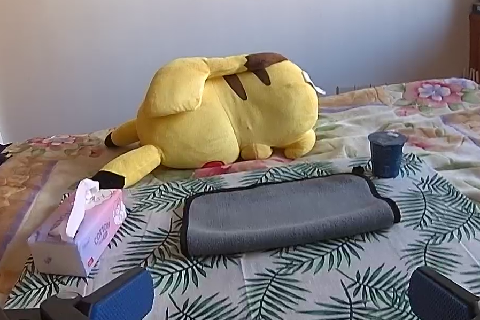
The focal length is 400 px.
Which should a helper touch first if told to work through the objects from right to left in this photo, the dark hem or the dark blue cup?
Options: the dark hem | the dark blue cup
Answer: the dark blue cup
Should I tell someone to clear more table space for the dark blue cup than for the yellow plush toy?
Options: no | yes
Answer: no
Turning the picture a quarter turn clockwise, is the dark hem then below or above the dark blue cup?
Options: above | below
Answer: above
With one ping from a sonar on the camera, would it pick up the echo off the yellow plush toy after the one off the dark hem?
Options: yes | no
Answer: yes
Which would less easily pass through a narrow gap, the dark blue cup or the yellow plush toy?
Options: the yellow plush toy | the dark blue cup
Answer: the yellow plush toy
